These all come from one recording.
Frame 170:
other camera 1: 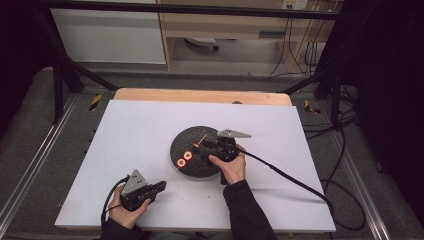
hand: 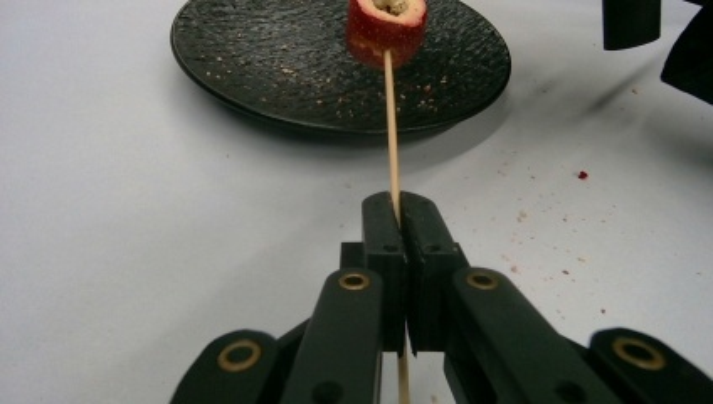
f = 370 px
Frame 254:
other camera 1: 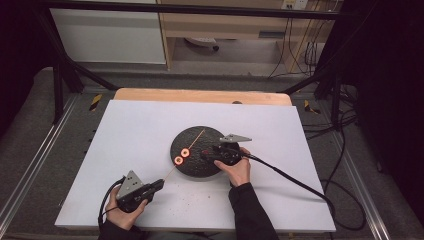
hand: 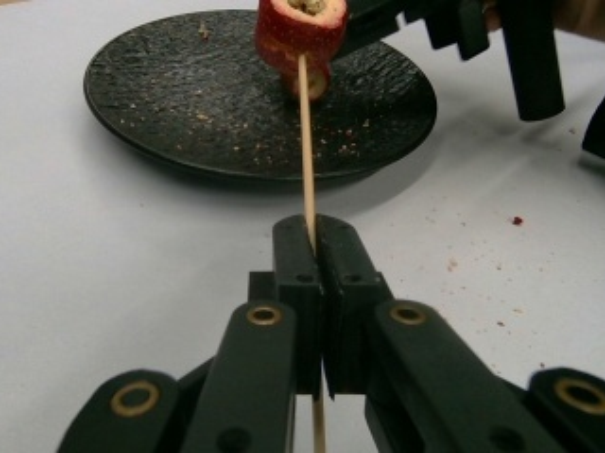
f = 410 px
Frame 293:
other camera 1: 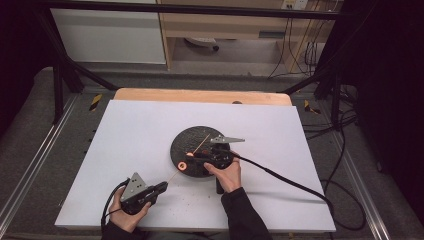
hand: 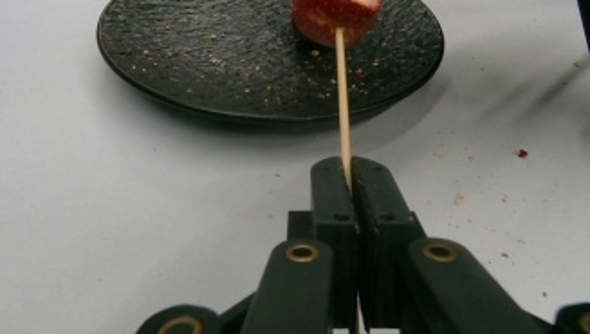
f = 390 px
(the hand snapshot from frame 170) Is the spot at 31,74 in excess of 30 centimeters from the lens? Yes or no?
No.
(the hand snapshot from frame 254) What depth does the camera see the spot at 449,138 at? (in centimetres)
About 26.6 centimeters.
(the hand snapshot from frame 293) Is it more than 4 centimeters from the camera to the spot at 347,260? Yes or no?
Yes.
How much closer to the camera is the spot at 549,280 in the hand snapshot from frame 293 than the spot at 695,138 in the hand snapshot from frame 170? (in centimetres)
7.8 centimeters.
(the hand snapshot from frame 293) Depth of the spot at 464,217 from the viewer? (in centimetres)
About 17.0 centimeters.
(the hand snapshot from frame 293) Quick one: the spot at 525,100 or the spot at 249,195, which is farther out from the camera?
The spot at 525,100.
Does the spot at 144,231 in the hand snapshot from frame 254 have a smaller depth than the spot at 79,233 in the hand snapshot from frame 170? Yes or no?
No.
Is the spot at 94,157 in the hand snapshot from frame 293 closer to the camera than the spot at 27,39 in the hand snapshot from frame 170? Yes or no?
Yes.
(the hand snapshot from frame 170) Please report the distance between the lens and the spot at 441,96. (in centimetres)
About 20.4 centimeters.
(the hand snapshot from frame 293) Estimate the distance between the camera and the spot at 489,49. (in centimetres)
About 27.5 centimeters.
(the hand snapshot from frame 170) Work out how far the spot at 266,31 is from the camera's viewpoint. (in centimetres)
About 24.0 centimeters.
